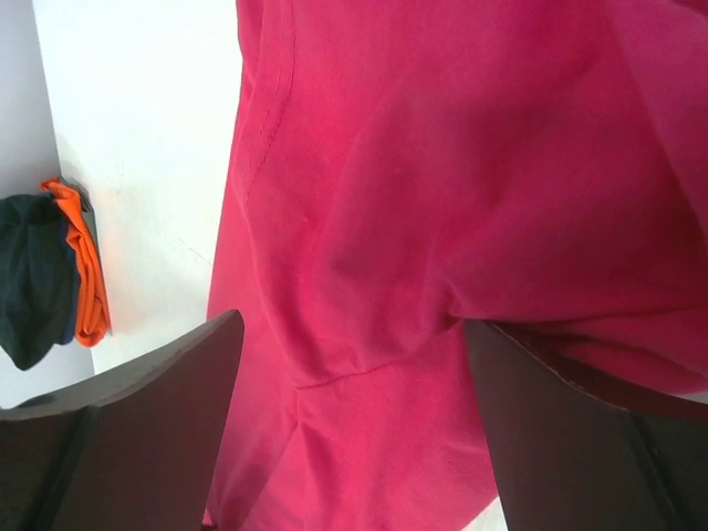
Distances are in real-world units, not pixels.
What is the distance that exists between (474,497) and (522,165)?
12.5cm

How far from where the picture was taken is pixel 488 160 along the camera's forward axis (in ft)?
0.42

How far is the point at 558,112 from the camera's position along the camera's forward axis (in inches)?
4.47

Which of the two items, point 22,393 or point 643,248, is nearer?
point 643,248

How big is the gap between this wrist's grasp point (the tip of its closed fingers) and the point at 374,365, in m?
0.04

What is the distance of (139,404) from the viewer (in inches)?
3.13

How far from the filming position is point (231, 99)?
0.785 ft

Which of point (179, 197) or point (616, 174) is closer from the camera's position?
point (616, 174)

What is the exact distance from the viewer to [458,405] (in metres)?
0.16

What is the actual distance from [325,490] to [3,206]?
547 millimetres

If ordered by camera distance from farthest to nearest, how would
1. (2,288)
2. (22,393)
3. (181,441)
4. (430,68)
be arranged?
(22,393), (2,288), (430,68), (181,441)

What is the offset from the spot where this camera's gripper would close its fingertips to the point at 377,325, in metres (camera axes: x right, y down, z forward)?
(0.010, 0.003, 0.018)

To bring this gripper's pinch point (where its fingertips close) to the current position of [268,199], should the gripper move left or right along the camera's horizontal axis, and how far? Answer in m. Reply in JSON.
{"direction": "left", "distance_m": 0.037}

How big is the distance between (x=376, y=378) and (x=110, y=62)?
14.40 inches

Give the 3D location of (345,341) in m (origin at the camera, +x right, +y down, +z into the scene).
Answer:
(-0.004, 0.030, 0.186)

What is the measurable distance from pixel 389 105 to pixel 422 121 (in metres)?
0.01

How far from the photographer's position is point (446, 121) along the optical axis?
0.428 ft

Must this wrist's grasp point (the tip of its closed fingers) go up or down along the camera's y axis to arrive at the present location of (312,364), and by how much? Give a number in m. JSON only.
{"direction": "down", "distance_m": 0.026}

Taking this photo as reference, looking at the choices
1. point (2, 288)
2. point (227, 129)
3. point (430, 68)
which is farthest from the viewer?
point (2, 288)

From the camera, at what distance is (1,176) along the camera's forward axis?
22.90 inches

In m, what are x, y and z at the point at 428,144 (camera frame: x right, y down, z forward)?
(0.023, -0.040, 0.137)

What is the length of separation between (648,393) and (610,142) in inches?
2.56

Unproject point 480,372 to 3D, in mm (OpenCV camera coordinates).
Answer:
(39, 31, 132)

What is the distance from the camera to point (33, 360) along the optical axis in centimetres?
51.0

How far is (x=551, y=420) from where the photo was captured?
0.08m

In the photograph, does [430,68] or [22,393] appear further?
[22,393]

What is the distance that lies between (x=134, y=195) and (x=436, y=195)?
1.119 ft
